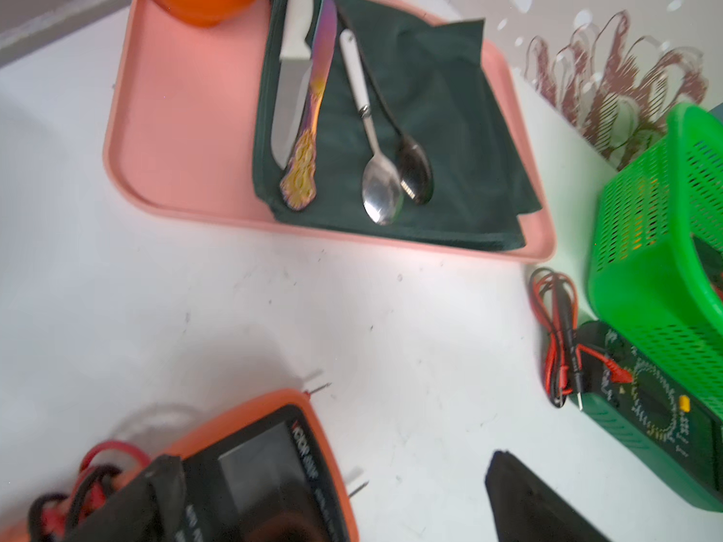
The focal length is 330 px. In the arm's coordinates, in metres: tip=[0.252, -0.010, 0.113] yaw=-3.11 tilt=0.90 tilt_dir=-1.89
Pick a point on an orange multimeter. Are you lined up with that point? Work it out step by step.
Orange multimeter: pixel (274, 471)
Going straight down, the gripper lands at: (285, 447)
Gap right in the picture ~ -0.003 m
Gap up in the picture ~ -0.009 m
Picture right, in the arm's axes = (cos(yaw), sin(yaw)) = (cos(-3.11), sin(-3.11)) = (-1.000, -0.032)
Picture up, in the arm's axes = (-sin(yaw), cos(yaw)) = (0.032, -1.000)
Move = gap right * picture right + gap up * picture up = -0.003 * (-1.000, -0.032) + (-0.009) * (0.032, -1.000) = (0.003, 0.009) m
Target = tip + move = (0.252, -0.010) + (0.003, 0.009) = (0.255, -0.001) m
Distance to move = sqrt(0.003**2 + 0.009**2) = 0.009 m
Lined up (within 0.02 m)? 0.009 < 0.02, so yes
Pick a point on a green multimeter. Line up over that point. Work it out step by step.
Green multimeter: pixel (651, 426)
Going straight down, the gripper lands at: (285, 447)
Gap right in the picture ~ 0.313 m
Gap up in the picture ~ 0.002 m
Picture right, in the arm's axes = (cos(yaw), sin(yaw)) = (cos(-3.11), sin(-3.11)) = (-1.000, -0.032)
Picture up, in the arm's axes = (-sin(yaw), cos(yaw)) = (0.032, -1.000)
Move = gap right * picture right + gap up * picture up = 0.313 * (-1.000, -0.032) + 0.002 * (0.032, -1.000) = (-0.313, -0.012) m
Target = tip + move = (0.252, -0.010) + (-0.313, -0.012) = (-0.061, -0.022) m
Distance to move = sqrt((-0.313)**2 + (-0.012)**2) = 0.313 m
Lined up before moving (within 0.02 m)? 0.313 >= 0.02, so no
